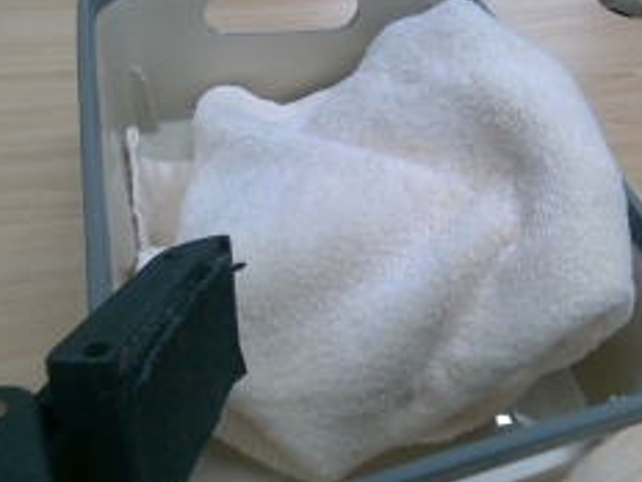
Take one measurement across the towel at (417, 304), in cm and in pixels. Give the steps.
True size ≈ 16.1 cm
Edges: (334, 84), (465, 431)
Apparent size = sqrt((465 - 334)^2 + (431 - 84)^2) = 371 px
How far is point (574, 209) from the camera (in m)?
0.194
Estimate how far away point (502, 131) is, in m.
0.216
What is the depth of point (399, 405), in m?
0.198
